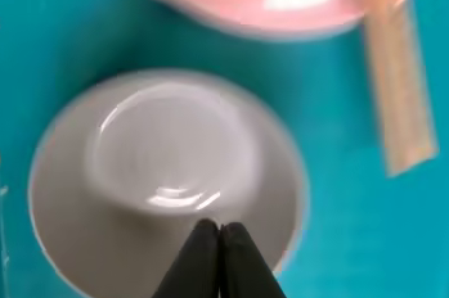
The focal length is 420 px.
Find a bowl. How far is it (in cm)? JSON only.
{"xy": [161, 181], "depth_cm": 22.3}
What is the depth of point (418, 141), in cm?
18.8
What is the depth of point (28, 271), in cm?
23.8
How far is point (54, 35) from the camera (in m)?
0.207
